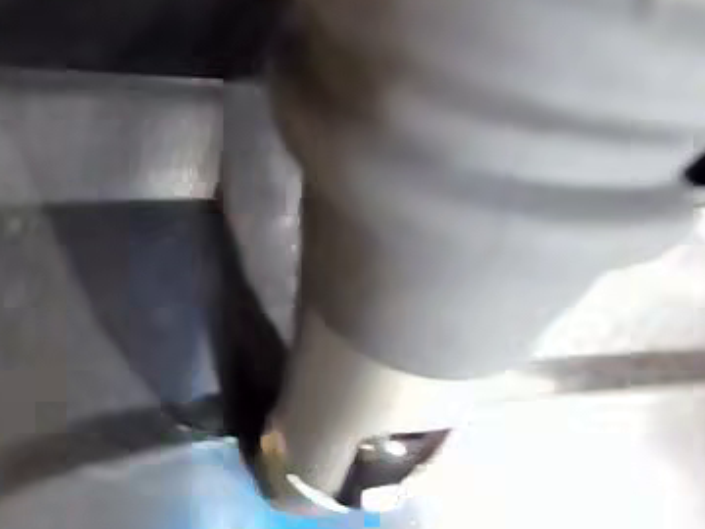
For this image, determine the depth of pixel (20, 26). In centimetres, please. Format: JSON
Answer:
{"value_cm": 15.3}
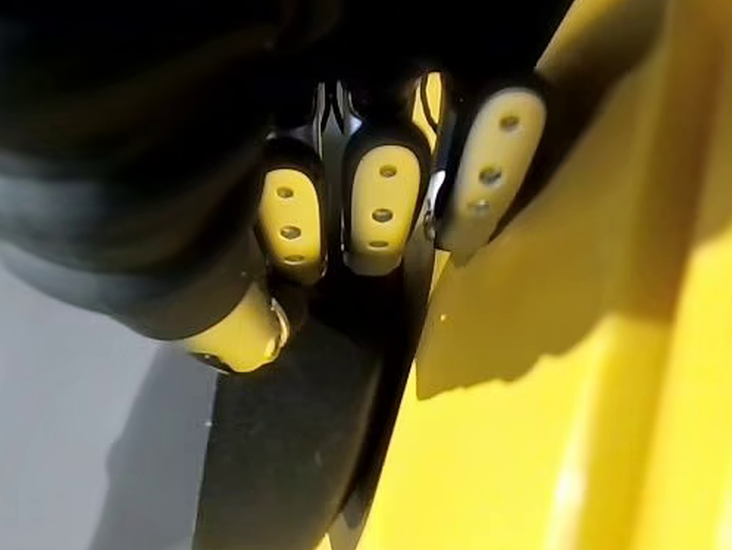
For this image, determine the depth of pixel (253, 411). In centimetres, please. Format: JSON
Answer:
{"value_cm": 13.5}
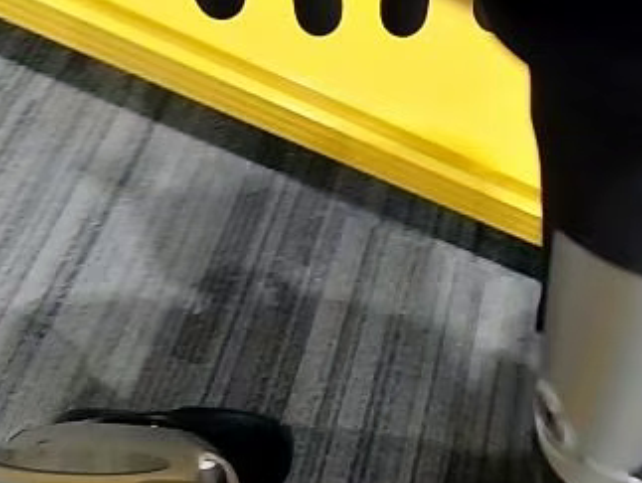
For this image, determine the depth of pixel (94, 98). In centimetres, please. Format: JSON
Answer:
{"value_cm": 54.6}
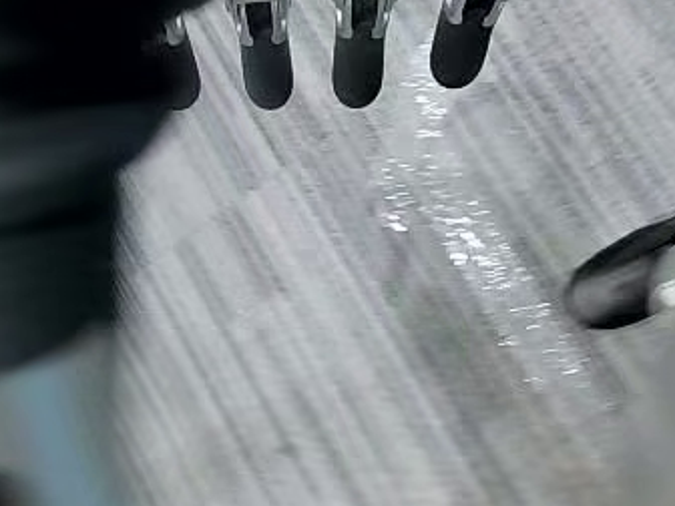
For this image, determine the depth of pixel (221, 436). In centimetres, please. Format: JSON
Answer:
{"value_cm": 66.3}
